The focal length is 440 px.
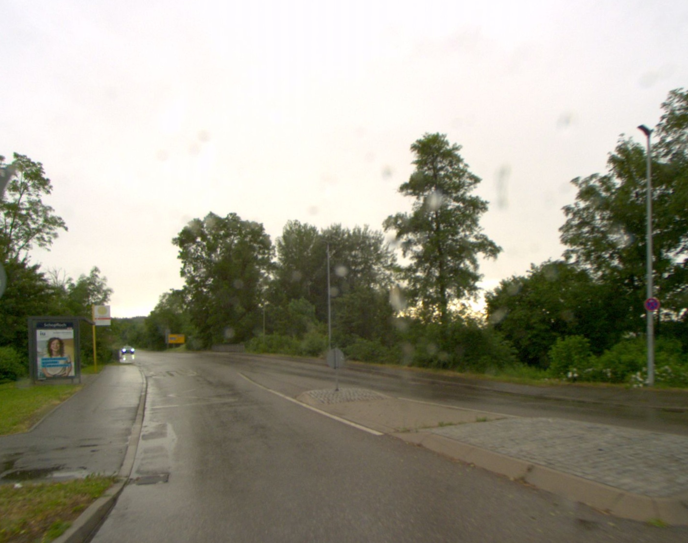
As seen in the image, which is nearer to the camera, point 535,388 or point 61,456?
point 61,456

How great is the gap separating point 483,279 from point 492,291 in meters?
1.41

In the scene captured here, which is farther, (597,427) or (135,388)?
(135,388)

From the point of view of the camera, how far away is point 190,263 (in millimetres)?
63051

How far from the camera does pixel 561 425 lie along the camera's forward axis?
7.40 m

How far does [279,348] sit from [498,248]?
24.1 m

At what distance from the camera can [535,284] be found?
22473 millimetres

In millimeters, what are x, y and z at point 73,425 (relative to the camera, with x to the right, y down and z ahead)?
(-5917, 3325, 9056)

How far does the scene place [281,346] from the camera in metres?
41.4

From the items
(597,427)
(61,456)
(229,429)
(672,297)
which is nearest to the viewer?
(61,456)

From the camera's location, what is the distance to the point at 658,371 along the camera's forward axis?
1418cm

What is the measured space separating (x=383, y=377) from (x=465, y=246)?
25.1 ft

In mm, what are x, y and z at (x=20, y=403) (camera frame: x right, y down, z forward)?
(-9172, 3715, 11819)

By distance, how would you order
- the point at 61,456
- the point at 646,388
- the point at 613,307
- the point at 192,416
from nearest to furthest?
the point at 61,456 < the point at 192,416 < the point at 646,388 < the point at 613,307

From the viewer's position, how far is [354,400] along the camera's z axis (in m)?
11.6

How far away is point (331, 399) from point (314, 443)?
443 centimetres

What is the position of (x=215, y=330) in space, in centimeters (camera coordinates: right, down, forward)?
(-1775, 814, 5961)

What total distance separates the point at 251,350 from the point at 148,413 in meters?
37.7

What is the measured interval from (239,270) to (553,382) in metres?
61.1

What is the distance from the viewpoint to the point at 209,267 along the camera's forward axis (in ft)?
208

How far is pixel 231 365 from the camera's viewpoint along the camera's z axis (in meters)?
28.3

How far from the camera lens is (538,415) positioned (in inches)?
378

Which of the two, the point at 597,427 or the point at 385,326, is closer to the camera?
the point at 597,427
